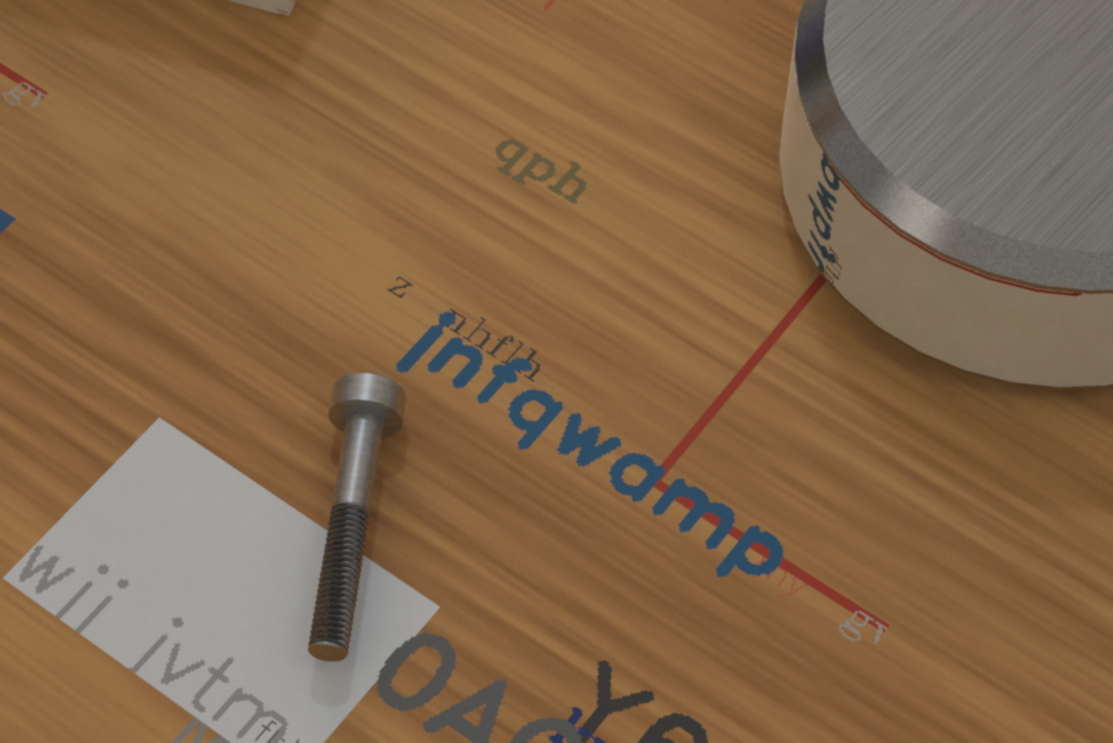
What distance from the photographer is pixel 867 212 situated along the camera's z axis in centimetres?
37.2

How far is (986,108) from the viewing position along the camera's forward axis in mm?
375

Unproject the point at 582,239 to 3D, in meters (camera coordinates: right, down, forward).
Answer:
(0.004, -0.021, 0.404)

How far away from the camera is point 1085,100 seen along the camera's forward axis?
376 millimetres

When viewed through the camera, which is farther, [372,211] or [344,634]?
[372,211]

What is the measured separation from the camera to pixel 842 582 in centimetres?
37.0

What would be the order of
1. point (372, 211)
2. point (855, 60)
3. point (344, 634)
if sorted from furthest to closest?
point (372, 211) > point (855, 60) > point (344, 634)

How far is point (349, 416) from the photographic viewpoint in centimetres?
37.6

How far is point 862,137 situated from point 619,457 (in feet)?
0.20

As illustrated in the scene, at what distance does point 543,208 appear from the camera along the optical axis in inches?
16.04

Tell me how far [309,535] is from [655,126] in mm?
95

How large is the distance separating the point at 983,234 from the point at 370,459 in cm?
9.7

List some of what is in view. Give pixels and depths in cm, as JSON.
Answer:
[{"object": "bolt", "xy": [363, 429], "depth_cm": 37.4}]

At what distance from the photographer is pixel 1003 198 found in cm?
36.6

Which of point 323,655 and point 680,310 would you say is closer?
point 323,655

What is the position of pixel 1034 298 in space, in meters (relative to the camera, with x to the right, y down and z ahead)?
(0.070, -0.011, 0.365)

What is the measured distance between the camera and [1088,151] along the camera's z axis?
0.37 meters

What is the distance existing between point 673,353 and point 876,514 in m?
0.04
